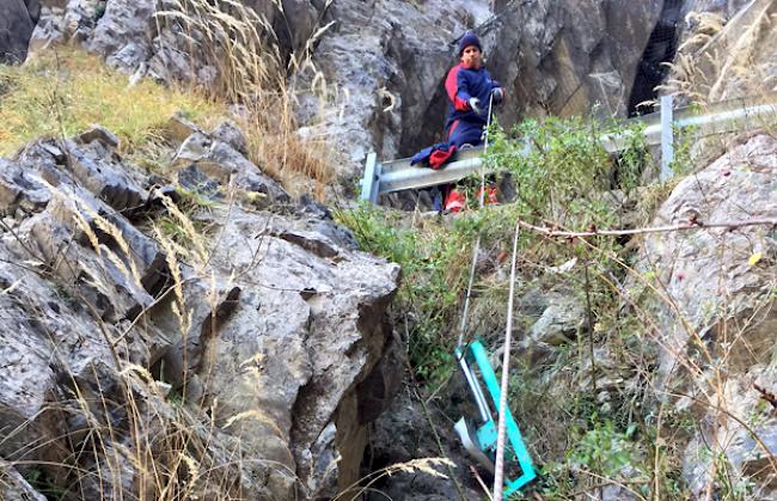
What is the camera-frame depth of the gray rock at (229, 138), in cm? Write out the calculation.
Edges: (211, 132), (248, 153)
Real size across the line of sight ≈ 23.1 cm
Size in the image = √((248 - 211)² + (153 - 132)²) = 43 px
Focal length ≈ 790 px
Distance from the camera = focal length · real size / size in the image = 790 · 23.1 / 43 = 424.4 cm
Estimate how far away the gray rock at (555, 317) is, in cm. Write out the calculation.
Edges: (567, 295), (533, 344)
Real size across the line of sight ≈ 26.9 cm
Size in the image = √((567 - 533)² + (344 - 295)²) = 60 px
Distance from the camera = focal length · real size / size in the image = 790 · 26.9 / 60 = 354.2 cm
